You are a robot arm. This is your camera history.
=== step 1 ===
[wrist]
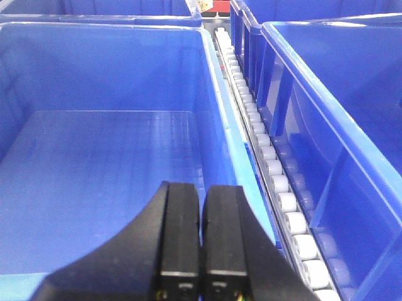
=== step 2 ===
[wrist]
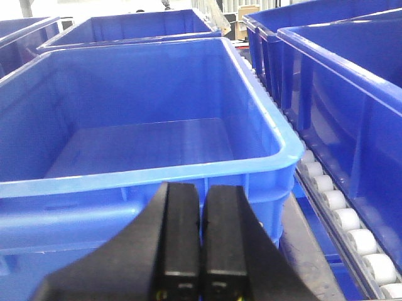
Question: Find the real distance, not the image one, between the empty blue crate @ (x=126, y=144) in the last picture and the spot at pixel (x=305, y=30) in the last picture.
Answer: My estimate is 401 mm.

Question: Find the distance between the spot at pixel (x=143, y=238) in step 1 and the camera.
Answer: That's 83 mm.

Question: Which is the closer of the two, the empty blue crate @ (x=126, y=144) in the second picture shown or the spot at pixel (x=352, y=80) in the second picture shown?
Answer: The spot at pixel (x=352, y=80) in the second picture shown is closer to the camera.

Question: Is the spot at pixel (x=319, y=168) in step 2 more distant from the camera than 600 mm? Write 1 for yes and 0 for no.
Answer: 0

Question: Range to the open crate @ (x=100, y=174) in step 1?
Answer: 455 mm, roughly.

